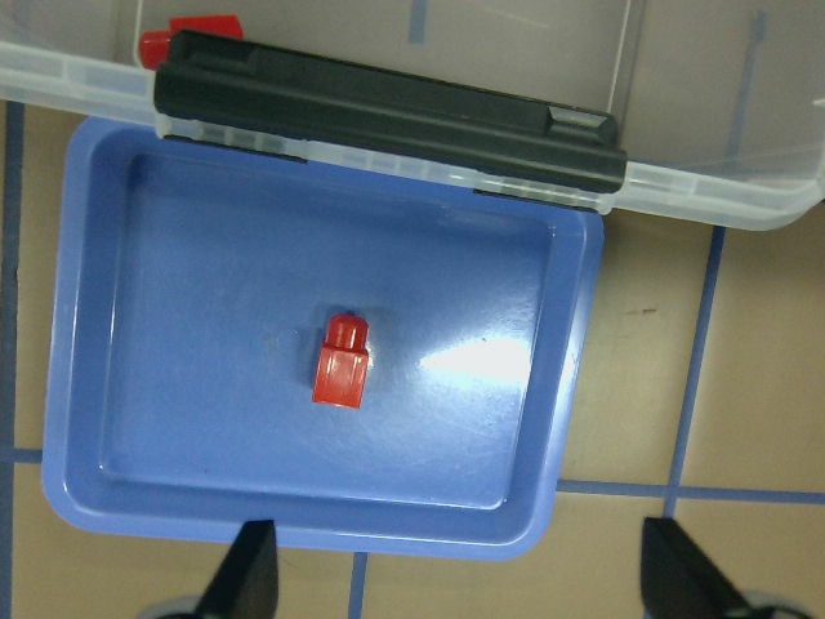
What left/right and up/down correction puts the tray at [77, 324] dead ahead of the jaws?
216 millimetres left / 29 millimetres up.
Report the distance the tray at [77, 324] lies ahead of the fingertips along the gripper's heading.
202 millimetres.
